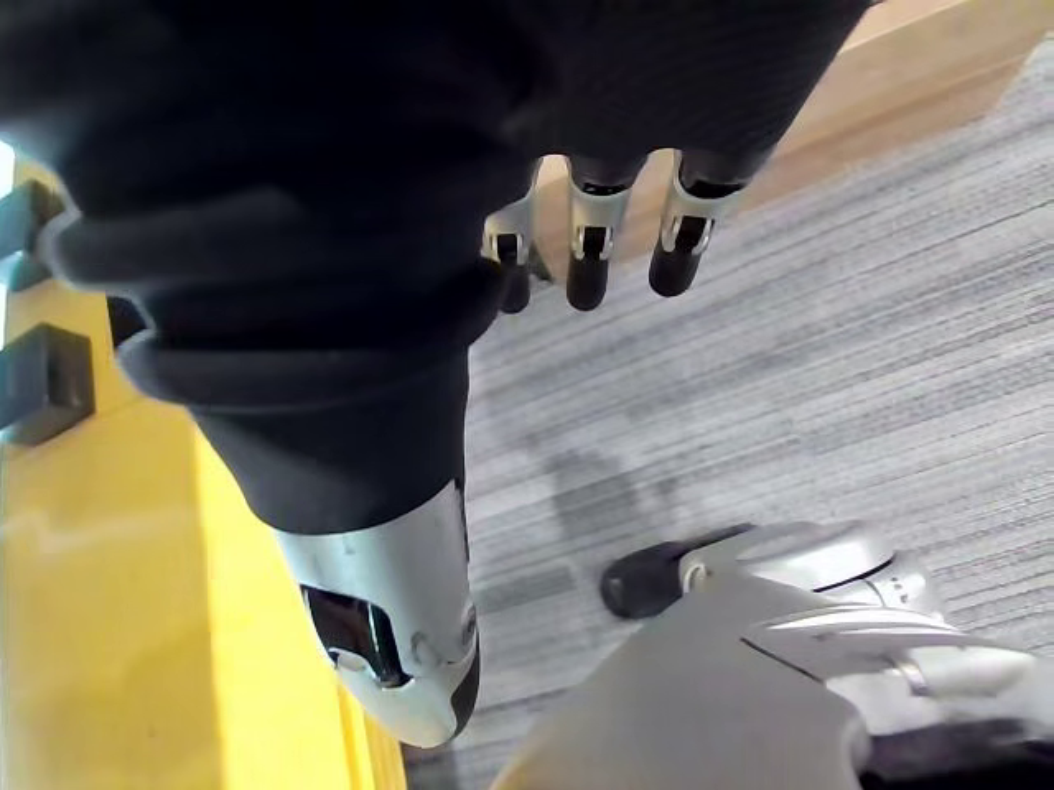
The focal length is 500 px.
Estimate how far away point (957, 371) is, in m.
0.52
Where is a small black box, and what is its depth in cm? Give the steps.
Pixel: (45, 366)
Opposite edges: (46, 325), (46, 440)
Size in the image = 440 − 325 = 115 px
True size ≈ 13.0 cm
Distance = focal length × true size ÷ size in the image = 500 × 13.0 ÷ 115 = 56.5 cm
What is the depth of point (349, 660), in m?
0.09
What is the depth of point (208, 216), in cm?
4.2
